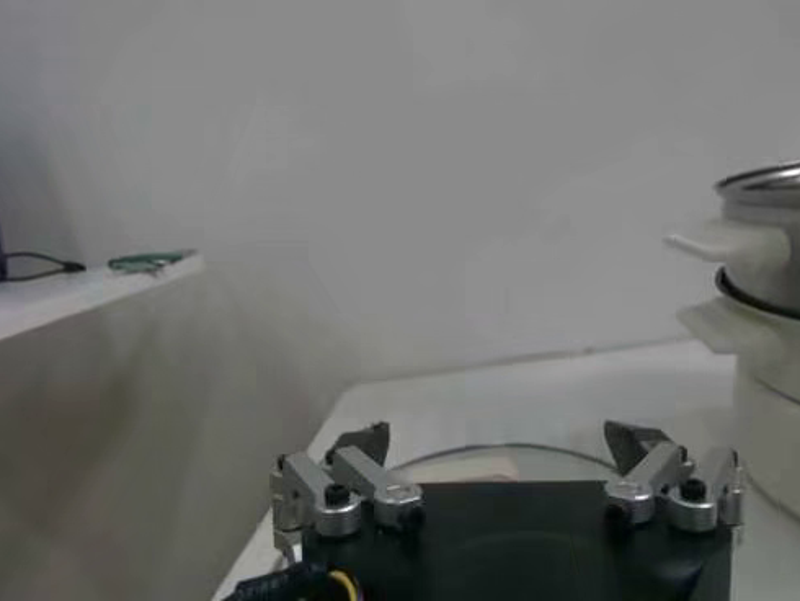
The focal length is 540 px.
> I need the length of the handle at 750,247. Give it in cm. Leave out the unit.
7
